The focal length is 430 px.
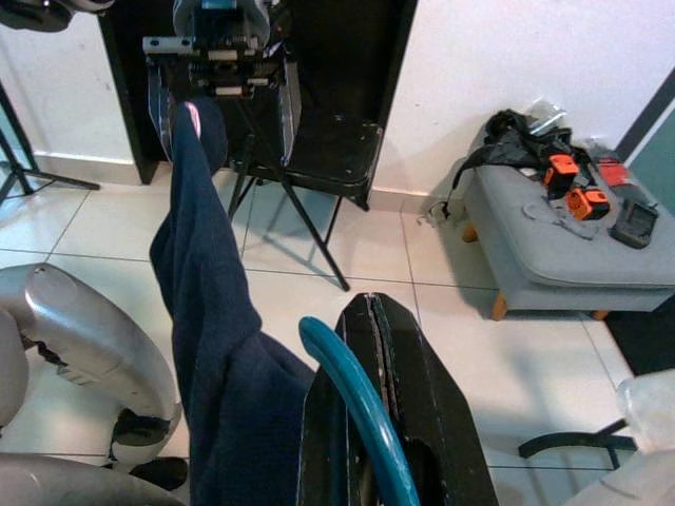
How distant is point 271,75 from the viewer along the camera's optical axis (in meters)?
0.314

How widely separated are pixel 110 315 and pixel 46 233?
99.3 centimetres

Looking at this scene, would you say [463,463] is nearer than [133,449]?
Yes

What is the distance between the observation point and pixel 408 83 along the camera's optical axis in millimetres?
1238

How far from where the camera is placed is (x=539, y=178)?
1201mm

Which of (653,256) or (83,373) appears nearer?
(83,373)

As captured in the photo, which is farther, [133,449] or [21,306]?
[133,449]

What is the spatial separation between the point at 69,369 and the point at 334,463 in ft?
1.862

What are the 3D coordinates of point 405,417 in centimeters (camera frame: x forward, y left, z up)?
(6.7, -1.1, -2.7)

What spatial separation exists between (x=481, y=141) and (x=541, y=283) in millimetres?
549

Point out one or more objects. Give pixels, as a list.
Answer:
- blue hanger (352, 394)

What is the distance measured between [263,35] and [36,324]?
38.1 cm

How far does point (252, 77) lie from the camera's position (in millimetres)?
314

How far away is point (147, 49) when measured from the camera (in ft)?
0.954

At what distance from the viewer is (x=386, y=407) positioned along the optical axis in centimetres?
6.8

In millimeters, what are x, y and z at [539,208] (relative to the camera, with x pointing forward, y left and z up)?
(1117, -542, 102)

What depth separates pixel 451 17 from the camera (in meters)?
1.104

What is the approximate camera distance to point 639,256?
41.27 inches
